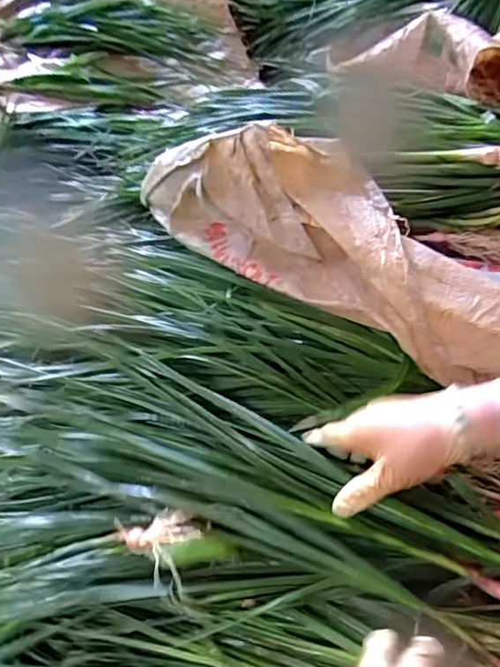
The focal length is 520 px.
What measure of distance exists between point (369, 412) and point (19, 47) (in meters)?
1.53

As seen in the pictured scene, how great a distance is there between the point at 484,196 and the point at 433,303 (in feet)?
0.63

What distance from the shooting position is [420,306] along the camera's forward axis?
15.56 inches

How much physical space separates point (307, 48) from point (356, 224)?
131.2cm

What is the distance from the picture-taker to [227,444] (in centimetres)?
42.6

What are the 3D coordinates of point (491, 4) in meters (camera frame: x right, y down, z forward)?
(0.644, -0.808, 1.457)

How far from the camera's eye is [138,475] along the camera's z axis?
1.420ft

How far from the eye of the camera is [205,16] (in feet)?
5.25

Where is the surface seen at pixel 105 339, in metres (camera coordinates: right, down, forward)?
(-0.118, 0.016, 0.500)

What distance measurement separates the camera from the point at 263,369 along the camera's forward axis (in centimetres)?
46.4

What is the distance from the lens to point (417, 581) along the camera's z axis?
1.233 feet

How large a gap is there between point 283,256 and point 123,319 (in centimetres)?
15.6

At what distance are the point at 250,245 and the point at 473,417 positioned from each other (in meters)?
0.28

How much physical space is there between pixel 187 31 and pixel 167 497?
4.658ft

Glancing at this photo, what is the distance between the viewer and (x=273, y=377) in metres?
0.46

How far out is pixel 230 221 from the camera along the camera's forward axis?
0.53 m

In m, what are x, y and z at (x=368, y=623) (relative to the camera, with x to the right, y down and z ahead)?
(0.090, 0.223, 0.352)

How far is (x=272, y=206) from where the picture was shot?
0.47 metres
